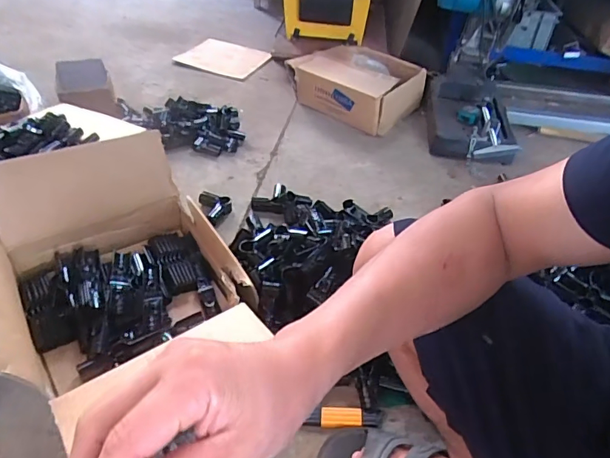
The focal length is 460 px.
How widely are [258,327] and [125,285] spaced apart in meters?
0.279

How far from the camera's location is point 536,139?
1.543 m

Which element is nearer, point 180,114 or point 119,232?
point 119,232

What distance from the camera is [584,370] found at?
17.32 inches

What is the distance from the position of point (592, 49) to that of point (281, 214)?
1552 millimetres

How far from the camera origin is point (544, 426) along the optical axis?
0.428m

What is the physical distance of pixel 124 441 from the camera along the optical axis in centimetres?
22.8

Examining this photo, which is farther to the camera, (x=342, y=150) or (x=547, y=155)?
(x=547, y=155)

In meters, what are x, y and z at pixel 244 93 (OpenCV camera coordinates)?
(-0.206, -0.471, 1.599)

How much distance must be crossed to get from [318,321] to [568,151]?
5.171 ft

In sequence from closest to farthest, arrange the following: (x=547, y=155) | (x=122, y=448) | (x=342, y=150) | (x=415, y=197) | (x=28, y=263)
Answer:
1. (x=122, y=448)
2. (x=28, y=263)
3. (x=415, y=197)
4. (x=342, y=150)
5. (x=547, y=155)

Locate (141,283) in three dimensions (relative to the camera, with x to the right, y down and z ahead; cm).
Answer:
(-29.9, 10.0, 87.3)

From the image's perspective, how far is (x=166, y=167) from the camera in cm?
91.7

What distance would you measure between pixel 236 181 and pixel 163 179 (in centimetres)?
31.6

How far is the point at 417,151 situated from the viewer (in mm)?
1402

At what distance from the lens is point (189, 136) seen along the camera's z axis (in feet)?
4.315

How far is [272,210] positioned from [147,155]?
0.328 meters

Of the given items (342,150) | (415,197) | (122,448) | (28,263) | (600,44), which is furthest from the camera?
(600,44)

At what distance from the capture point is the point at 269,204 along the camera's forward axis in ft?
3.679

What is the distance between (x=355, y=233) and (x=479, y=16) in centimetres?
106.7

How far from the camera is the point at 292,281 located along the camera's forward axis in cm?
85.5

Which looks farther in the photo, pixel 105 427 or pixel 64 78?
pixel 64 78

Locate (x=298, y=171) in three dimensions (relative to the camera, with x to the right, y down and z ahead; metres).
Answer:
(-0.015, -0.158, 1.251)
